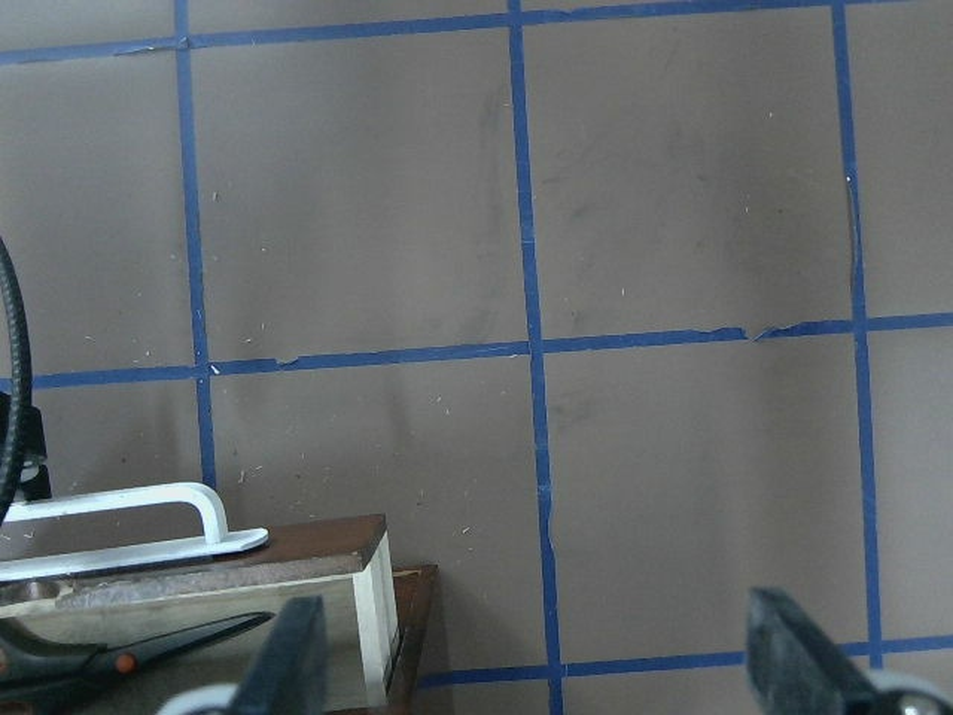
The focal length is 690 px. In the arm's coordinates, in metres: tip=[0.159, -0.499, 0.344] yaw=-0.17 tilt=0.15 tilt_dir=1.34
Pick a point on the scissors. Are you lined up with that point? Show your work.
Scissors: pixel (48, 677)
Where the gripper would land: (497, 462)
Error right in the image ~ -0.220 m
Error up in the image ~ -0.081 m
Image right, in the arm's axes = (cos(yaw), sin(yaw)) = (cos(-0.17), sin(-0.17)) = (0.986, -0.169)
Image up, in the arm's axes = (-sin(yaw), cos(yaw)) = (0.169, 0.986)
Move = error right * image right + error up * image up = -0.220 * (0.986, -0.169) + (-0.081) * (0.169, 0.986) = (-0.231, -0.043) m
Goal = tip + move = (0.159, -0.499) + (-0.231, -0.043) = (-0.072, -0.542) m
Distance to move = sqrt((-0.231)**2 + (-0.043)**2) = 0.235 m
Lined up (within 0.02 m)? 0.235 >= 0.02, so no
